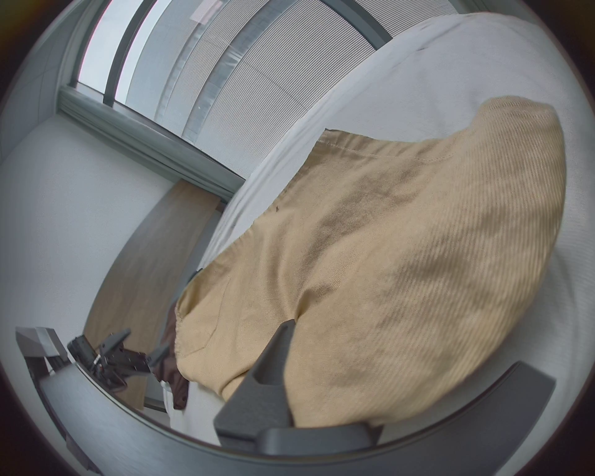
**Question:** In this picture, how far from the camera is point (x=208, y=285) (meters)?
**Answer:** 0.334m

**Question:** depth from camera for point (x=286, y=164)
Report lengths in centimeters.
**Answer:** 37.7cm

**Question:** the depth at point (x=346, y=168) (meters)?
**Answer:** 0.184m

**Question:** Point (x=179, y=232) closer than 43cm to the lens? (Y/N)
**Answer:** N

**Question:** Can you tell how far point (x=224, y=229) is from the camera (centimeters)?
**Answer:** 68.8cm

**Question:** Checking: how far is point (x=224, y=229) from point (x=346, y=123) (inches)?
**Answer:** 25.1in

